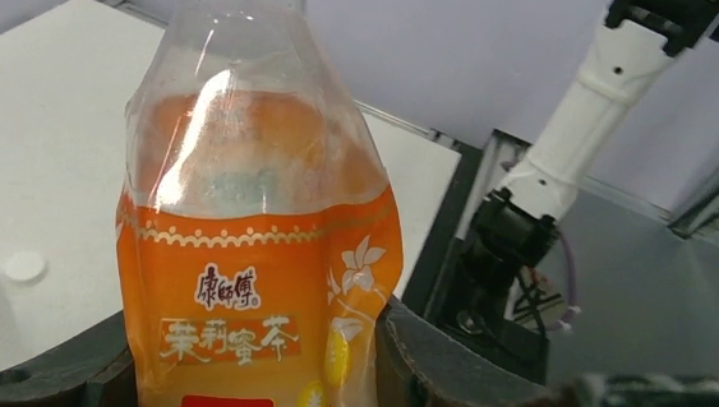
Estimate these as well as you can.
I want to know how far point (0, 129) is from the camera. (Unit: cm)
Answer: That's 64.9 cm.
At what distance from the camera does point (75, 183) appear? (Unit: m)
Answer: Roughly 0.622 m from the viewpoint.
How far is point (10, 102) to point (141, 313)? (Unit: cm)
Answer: It's about 75.4 cm.
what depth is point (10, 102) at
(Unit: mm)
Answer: Roughly 685 mm from the viewpoint.
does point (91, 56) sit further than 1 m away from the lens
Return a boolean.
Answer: False
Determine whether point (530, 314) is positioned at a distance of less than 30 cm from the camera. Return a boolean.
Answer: False
